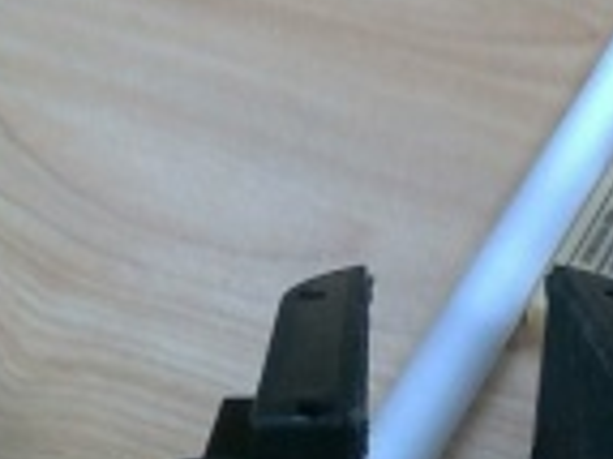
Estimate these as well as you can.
Question: What's the distance from my viewpoint to the point at (139, 53) in millimeters? Leave out the unit.
Answer: 213

Question: Need depth of the point at (165, 143) from the camera. I need it in millimeters. Leave out the unit.
Answer: 200

Question: Tell me the distance between the point at (143, 409) and the point at (139, 53). I need it in millimeters. Leave out the unit.
Answer: 84

